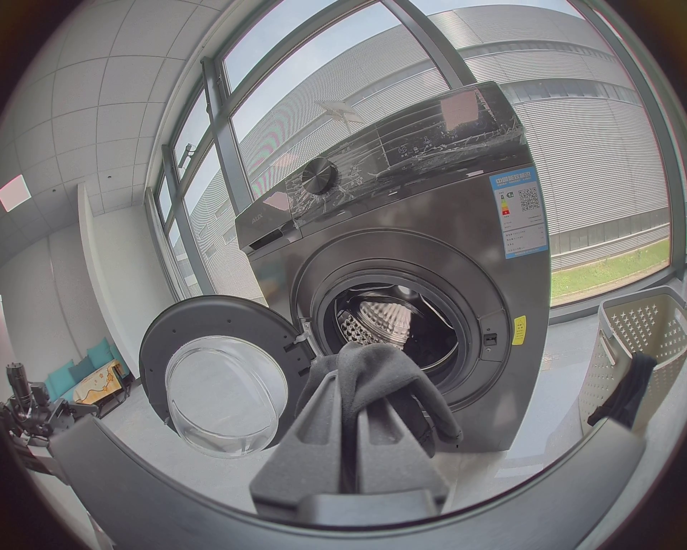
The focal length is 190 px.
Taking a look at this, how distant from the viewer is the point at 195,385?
29.0 cm

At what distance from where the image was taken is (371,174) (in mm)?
238

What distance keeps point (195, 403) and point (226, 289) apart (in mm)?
1940

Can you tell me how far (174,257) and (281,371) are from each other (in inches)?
146.71

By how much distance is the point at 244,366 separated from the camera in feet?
1.05

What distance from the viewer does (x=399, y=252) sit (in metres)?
0.28

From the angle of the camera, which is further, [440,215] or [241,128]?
[241,128]

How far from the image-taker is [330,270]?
350 millimetres

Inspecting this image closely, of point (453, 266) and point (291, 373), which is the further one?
point (291, 373)

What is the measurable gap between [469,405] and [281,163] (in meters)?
1.48

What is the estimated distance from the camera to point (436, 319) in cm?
56.8

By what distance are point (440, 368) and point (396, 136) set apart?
460mm

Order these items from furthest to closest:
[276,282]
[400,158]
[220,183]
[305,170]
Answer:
[220,183] > [276,282] > [305,170] > [400,158]

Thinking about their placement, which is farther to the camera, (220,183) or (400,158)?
(220,183)

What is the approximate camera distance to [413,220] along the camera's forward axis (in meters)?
0.24

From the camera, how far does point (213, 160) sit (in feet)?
4.57

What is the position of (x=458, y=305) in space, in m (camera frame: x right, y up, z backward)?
(0.178, -0.050, -0.262)

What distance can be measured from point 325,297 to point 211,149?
2071 millimetres

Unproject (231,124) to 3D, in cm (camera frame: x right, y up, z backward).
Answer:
(-96.8, 127.9, -116.1)

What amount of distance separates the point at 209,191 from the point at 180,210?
911 mm

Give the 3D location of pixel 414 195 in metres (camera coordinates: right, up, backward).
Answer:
(0.094, 0.105, -0.229)

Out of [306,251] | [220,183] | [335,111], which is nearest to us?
[306,251]

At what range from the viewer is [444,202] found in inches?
8.46
